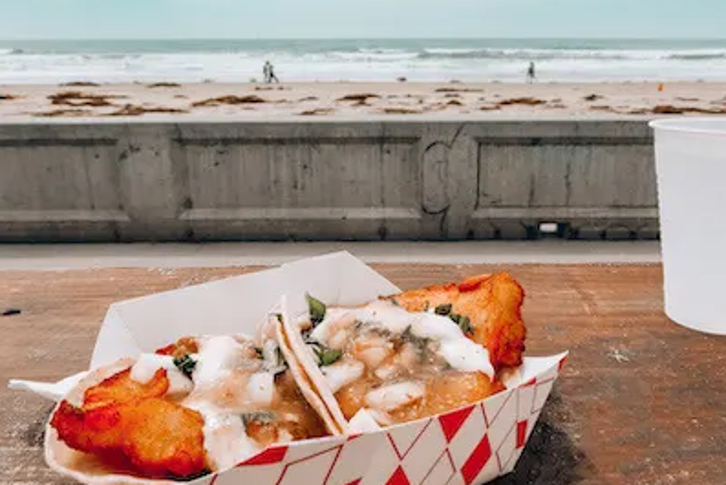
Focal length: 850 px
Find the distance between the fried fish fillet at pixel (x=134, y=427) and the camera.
Around 0.269 meters.
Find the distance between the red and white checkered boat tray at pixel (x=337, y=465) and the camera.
Around 0.251 meters.
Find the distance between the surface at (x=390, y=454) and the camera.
Around 0.258 meters.
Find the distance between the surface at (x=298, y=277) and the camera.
Around 0.383 meters.
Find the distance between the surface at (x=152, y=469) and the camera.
Around 0.266 meters.
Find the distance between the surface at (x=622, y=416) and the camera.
Around 0.344 meters.
